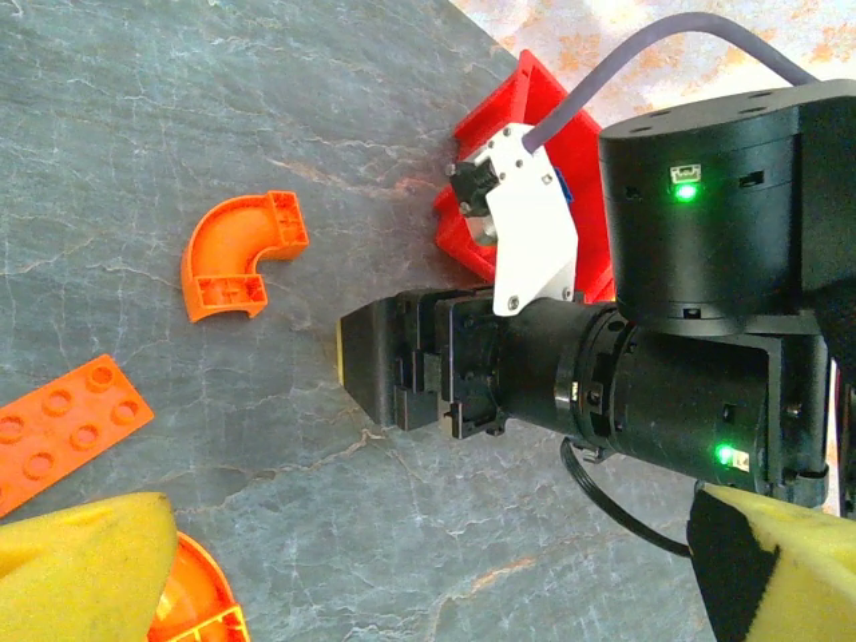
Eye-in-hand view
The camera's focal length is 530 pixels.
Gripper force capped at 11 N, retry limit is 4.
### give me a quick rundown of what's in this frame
A black robot arm with its gripper over a grey stone-look surface, with orange toy pieces to the left, a red bin behind the arm, and yellow fingertips at the bottom corners.

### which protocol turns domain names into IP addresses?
DNS

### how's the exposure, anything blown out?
Bright overall, a bit washed out at top right

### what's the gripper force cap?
11 N

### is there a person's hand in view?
No

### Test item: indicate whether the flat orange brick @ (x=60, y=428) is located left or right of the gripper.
left

